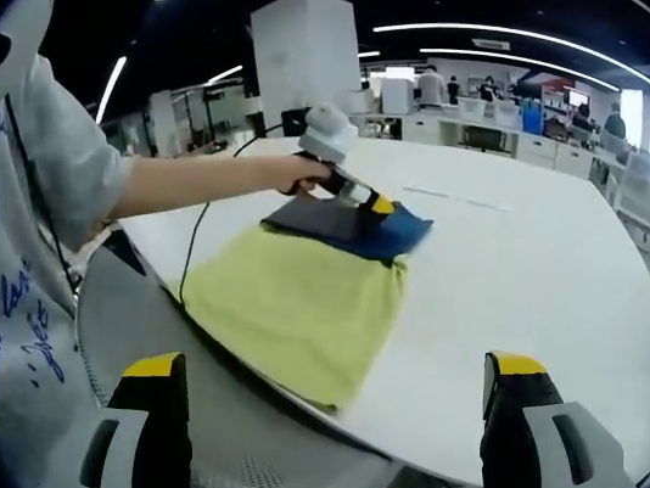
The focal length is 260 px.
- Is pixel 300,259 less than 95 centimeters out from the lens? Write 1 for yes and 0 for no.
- 1
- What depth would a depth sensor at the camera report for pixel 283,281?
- About 39.5 centimeters.
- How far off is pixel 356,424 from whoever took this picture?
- It's 20.1 centimeters away.
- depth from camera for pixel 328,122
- Estimated at 30.8 centimeters.
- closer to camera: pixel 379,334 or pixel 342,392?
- pixel 342,392
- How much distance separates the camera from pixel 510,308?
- Looks like 28.0 centimeters.
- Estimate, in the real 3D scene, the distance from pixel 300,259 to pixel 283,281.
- About 5.9 centimeters, straight-line.
